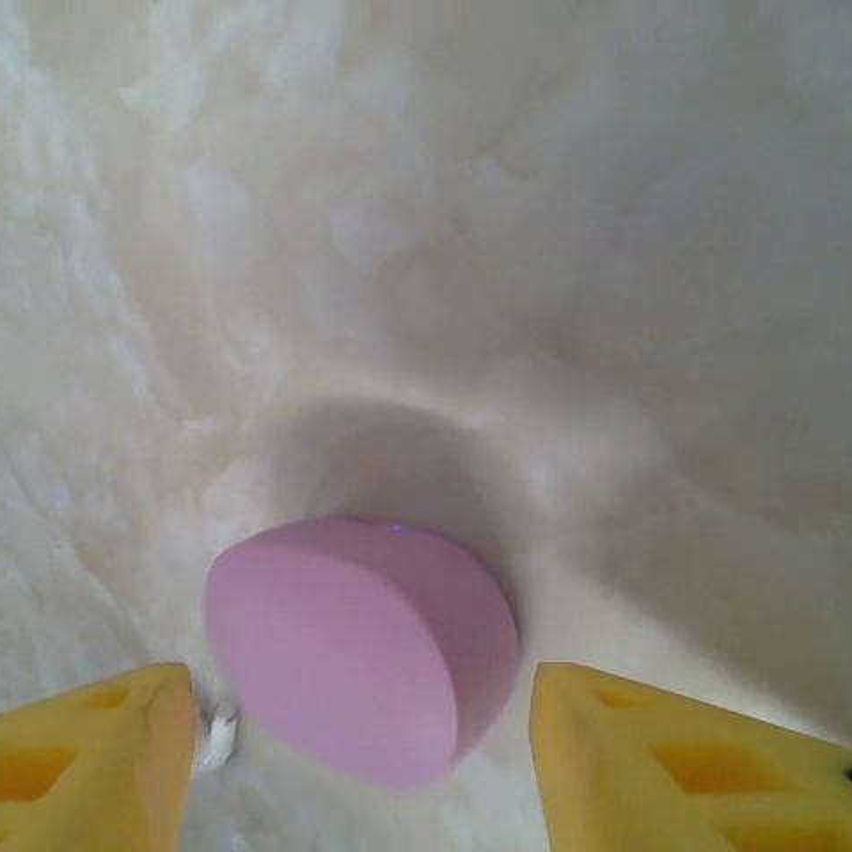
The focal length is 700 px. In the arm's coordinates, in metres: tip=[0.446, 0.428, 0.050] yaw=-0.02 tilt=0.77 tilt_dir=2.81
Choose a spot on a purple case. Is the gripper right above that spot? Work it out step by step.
Purple case: at (362, 648)
Going straight down, the gripper lands at: (419, 660)
Gap right in the picture ≈ -0.011 m
Gap up in the picture ≈ -0.001 m
Picture right, in the arm's axes = (cos(yaw), sin(yaw)) = (cos(-0.02), sin(-0.02)) = (1.000, -0.020)
Picture up, in the arm's axes = (-sin(yaw), cos(yaw)) = (0.020, 1.000)
Move = gap right · picture right + gap up · picture up = -0.011 · (1.000, -0.020) + (-0.001) · (0.020, 1.000) = (-0.011, -0.001) m
Goal = tip + move = (0.446, 0.428) + (-0.011, -0.001) = (0.435, 0.427) m
Length of the move = √((-0.011)² + (-0.001)²) = 0.011 m
Lined up (within 0.02 m)? 0.011 < 0.02, so yes
